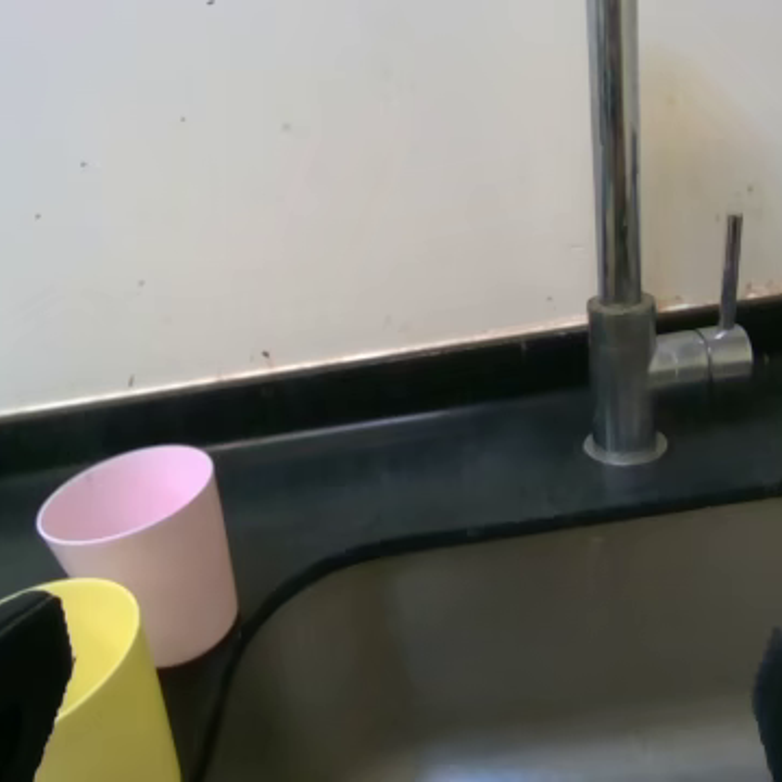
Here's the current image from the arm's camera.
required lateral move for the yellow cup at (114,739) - Left
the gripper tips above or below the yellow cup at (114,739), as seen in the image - Above
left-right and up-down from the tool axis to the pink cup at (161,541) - 11 centimetres left, then 12 centimetres down
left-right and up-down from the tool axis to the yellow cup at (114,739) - 9 centimetres left, then 11 centimetres down
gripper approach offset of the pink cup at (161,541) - 17 centimetres
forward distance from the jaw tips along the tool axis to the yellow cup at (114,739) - 7 centimetres
